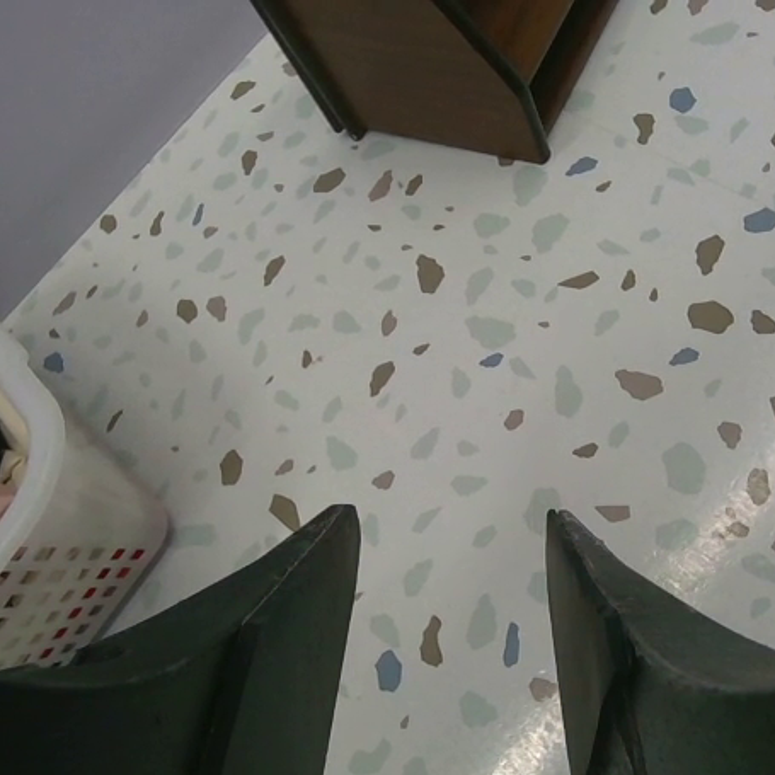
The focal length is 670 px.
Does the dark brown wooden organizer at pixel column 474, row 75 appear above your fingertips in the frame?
Yes.

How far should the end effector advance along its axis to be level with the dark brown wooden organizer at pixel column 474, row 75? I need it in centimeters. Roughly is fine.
Roughly 23 cm ahead of the tips.

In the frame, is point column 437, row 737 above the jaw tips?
No.

